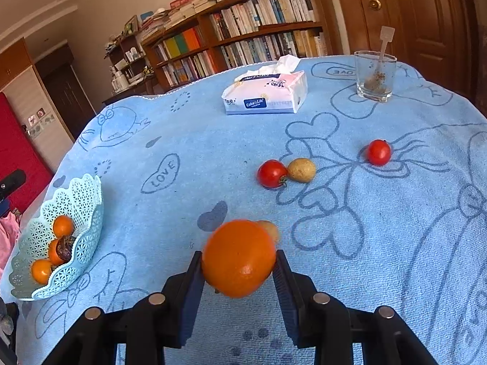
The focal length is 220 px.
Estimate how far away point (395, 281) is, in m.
0.123
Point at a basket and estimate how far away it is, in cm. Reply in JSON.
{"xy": [80, 200], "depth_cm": 29.7}
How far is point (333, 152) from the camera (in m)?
0.230
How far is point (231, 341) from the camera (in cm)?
13.2
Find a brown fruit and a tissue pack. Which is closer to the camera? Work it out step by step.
Brown fruit: pixel (301, 169), depth ~ 20.3 cm
Tissue pack: pixel (273, 93), depth ~ 29.9 cm
Depths: 20.3 < 29.9
Closer to the camera: brown fruit
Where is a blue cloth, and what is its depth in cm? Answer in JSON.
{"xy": [425, 235], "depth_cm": 13.2}
